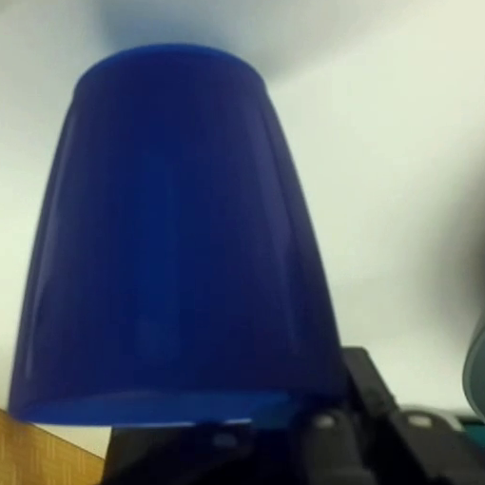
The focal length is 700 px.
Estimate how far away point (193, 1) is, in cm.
17.3
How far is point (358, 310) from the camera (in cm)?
30.3
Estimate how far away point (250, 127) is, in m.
0.160
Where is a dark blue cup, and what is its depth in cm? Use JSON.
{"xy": [180, 333], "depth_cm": 12.9}
